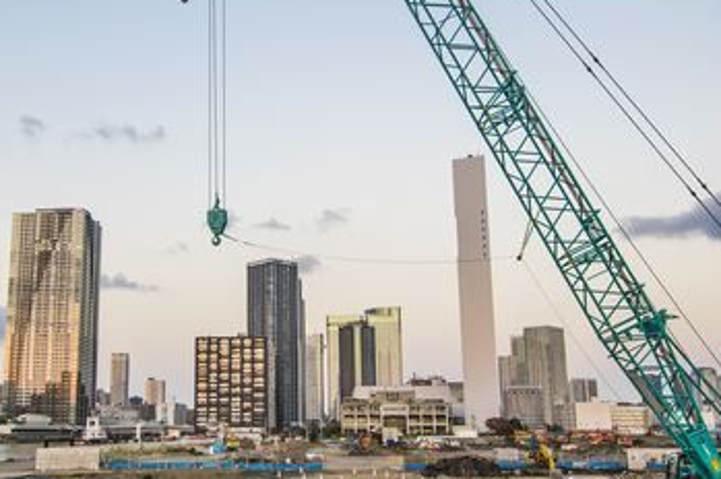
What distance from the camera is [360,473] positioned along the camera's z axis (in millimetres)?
79865

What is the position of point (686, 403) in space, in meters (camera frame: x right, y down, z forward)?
(15.14, 7.77, 39.93)

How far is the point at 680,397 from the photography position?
1580 inches

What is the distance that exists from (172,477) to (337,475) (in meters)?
16.4

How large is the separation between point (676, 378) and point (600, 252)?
700cm

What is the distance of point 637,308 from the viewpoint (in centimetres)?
4218

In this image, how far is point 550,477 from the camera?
253 ft

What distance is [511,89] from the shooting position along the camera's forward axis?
44.4 metres

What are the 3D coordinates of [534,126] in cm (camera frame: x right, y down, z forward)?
(901, -597, 4396)

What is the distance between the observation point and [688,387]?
40321 mm

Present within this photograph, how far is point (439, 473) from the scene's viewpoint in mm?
78032

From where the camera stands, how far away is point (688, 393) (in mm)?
39882

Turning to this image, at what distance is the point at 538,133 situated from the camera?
4386 cm

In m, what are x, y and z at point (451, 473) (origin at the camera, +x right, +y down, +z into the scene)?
(8.41, 22.47, 77.57)
